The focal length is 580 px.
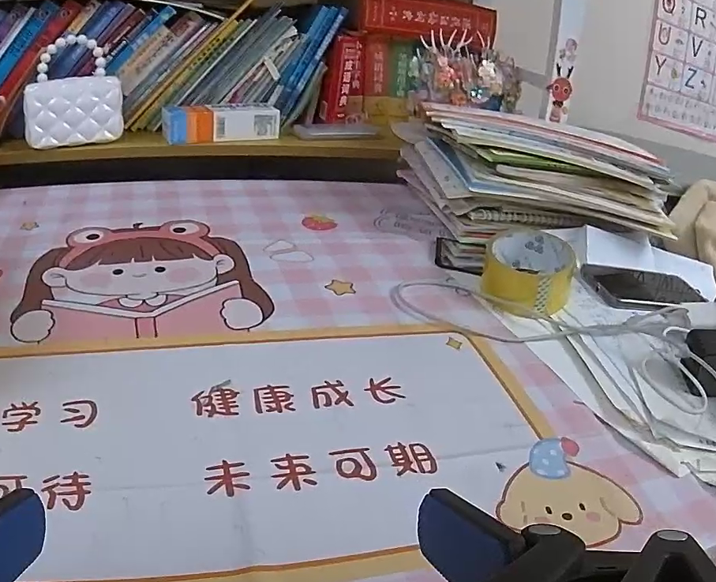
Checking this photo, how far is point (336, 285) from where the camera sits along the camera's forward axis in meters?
0.505

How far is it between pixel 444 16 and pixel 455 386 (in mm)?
606

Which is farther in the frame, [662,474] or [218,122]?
[218,122]

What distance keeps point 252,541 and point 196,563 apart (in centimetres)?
3.0

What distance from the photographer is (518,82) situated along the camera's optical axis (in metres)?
0.819

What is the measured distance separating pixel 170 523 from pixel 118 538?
0.089 ft

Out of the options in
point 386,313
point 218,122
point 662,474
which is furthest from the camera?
point 218,122

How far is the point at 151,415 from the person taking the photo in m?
0.328

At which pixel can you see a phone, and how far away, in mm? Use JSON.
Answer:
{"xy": [645, 287], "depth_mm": 566}

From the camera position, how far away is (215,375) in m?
0.372

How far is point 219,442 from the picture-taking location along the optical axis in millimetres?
319

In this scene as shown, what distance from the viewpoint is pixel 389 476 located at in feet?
1.047

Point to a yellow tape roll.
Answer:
[526, 272]

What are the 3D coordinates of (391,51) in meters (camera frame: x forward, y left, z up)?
(0.834, -0.062, 0.356)

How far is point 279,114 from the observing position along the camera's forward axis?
0.734m

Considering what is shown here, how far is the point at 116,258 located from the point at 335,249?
0.673 ft

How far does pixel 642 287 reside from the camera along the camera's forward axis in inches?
22.22

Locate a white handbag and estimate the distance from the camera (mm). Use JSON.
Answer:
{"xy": [73, 110], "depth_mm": 629}

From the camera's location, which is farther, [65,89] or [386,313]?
[65,89]

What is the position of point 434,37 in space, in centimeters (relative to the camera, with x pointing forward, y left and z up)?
(79.0, -12.3, 36.1)
